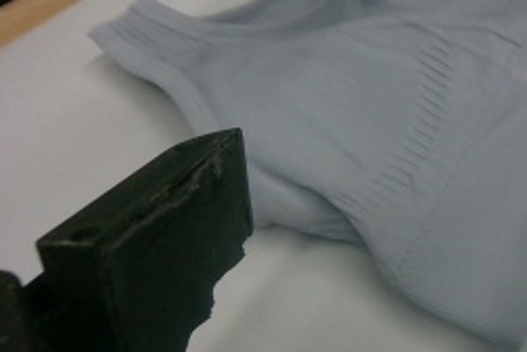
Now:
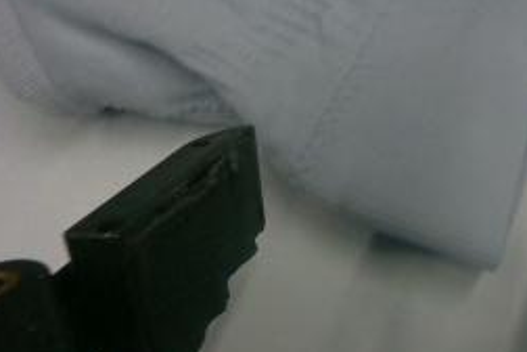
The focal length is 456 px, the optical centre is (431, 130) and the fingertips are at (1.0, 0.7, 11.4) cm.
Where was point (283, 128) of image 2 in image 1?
[388, 248]
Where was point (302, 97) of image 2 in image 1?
[400, 228]
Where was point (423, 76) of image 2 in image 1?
[477, 217]
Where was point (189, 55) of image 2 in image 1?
[336, 198]
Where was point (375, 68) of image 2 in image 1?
[446, 211]
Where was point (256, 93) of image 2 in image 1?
[373, 224]
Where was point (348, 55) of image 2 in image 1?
[429, 202]
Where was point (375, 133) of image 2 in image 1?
[445, 254]
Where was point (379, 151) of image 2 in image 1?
[447, 267]
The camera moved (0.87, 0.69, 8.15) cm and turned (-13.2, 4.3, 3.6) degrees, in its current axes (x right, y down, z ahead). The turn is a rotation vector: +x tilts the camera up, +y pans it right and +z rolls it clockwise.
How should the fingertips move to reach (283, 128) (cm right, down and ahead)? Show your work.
Same point in image 1: (388, 248)
Lens distortion: small
With the camera's turn undone = (388, 248) rotated by (13.2, -4.3, -3.6) degrees = (359, 144)
Disparity in x = 359 - 283 = 76 px
Pixels from centre = 359 - 431 = -72 px
Depth = (focal length * move right - pixels from centre * move ahead) / disparity = (456 * 0.87 - (-72) * 8.15) / 76 = (396.72 - (-586.8)) / 76 = 983.52 / 76 = 12.9 cm
Right of the camera = (x - centre x) * depth / focal length = (283 - 431) * 12.9 / 456 = -4.2 cm
Down from the camera = (y - centre y) * depth / focal length = (128 - 130) * 12.9 / 456 = -0.1 cm
Offset = (right, down, depth) - fingertips = (-4.2, -0.1, 12.9) - (1.0, 0.7, 11.4) = (-5.2, -0.8, 1.5) cm
Would the fingertips close on that exact spot? no
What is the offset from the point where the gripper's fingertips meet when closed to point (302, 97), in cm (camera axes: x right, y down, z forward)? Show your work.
Same point in image 1: (400, 228)
Lens distortion: small
With the camera's turn undone = (400, 228) rotated by (13.2, -4.3, -3.6) degrees = (369, 125)
Disparity in x = 369 - 302 = 67 px
Pixels from centre = 369 - 431 = -62 px
Depth = (focal length * move right - pixels from centre * move ahead) / disparity = (456 * 0.87 - (-62) * 8.15) / 67 = (396.72 - (-505.3)) / 67 = 902.02 / 67 = 13.5 cm
Right of the camera = (x - centre x) * depth / focal length = (302 - 431) * 13.5 / 456 = -3.8 cm
Down from the camera = (y - centre y) * depth / focal length = (97 - 130) * 13.5 / 456 = -1.0 cm
Offset = (right, down, depth) - fingertips = (-3.8, -1.0, 13.5) - (1.0, 0.7, 11.4) = (-4.8, -1.7, 2.1) cm
Would the fingertips close on that exact spot? no
